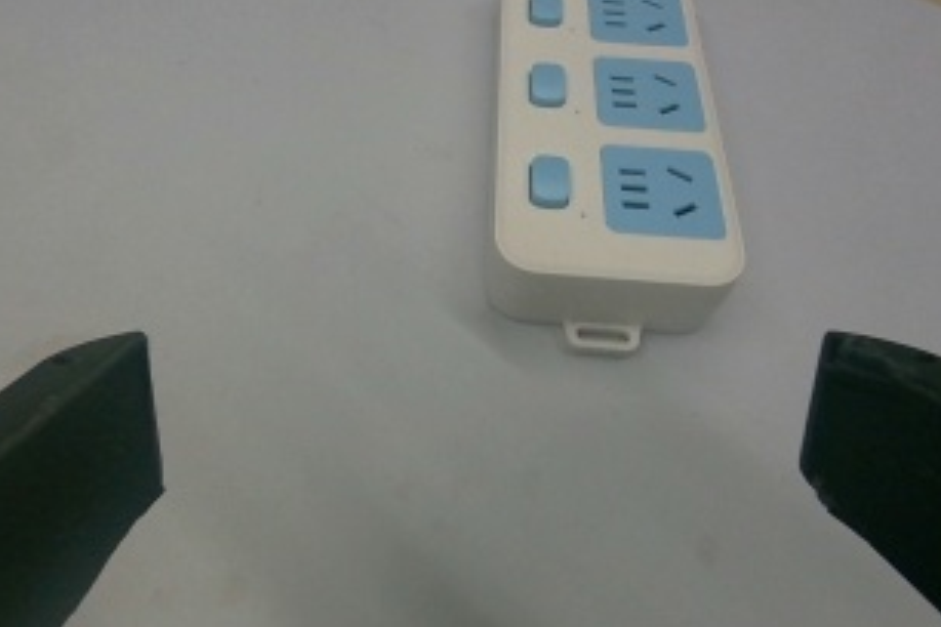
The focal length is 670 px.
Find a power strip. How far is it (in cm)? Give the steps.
Pixel: (607, 142)
Endpoints: (496, 150), (721, 150)
Apparent size = 721 - 496 = 225 px
Physical size ≈ 6.9 cm
Distance = focal length * physical size / apparent size = 670 * 6.9 / 225 = 20.5 cm
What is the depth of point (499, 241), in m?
0.188
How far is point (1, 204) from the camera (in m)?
0.230
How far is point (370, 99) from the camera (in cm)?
25.9
